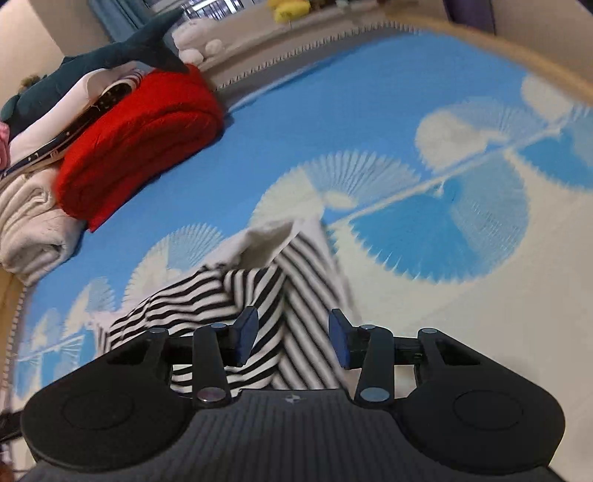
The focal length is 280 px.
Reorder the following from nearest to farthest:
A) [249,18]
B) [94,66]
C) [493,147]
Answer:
[493,147] < [94,66] < [249,18]

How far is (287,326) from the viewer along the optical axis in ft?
1.019

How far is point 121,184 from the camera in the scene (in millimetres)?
704

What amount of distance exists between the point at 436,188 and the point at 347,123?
0.255 m

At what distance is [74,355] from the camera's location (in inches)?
18.00

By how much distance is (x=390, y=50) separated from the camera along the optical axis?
66.8 centimetres

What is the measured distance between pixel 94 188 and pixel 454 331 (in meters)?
0.919

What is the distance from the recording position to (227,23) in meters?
0.873

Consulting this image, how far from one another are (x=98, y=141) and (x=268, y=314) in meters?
0.659

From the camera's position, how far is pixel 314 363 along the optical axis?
274mm

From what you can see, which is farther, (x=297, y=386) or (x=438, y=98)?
(x=438, y=98)

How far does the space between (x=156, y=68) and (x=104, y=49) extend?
210 millimetres

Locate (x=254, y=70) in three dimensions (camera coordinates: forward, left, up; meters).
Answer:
(0.985, 0.168, 0.760)

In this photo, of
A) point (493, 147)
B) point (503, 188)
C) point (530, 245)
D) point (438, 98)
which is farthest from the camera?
point (438, 98)

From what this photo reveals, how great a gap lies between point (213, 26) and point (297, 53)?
402 mm

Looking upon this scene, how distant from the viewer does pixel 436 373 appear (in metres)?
0.061

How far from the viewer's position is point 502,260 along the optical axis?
253 millimetres

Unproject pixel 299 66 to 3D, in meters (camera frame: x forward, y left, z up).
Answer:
(0.806, -0.018, 0.634)

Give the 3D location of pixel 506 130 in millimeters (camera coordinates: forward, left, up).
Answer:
(344, -368, 209)

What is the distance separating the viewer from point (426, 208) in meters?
0.336

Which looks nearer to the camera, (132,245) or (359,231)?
(359,231)

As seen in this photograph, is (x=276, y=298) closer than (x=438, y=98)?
Yes

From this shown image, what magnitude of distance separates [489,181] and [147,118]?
744mm
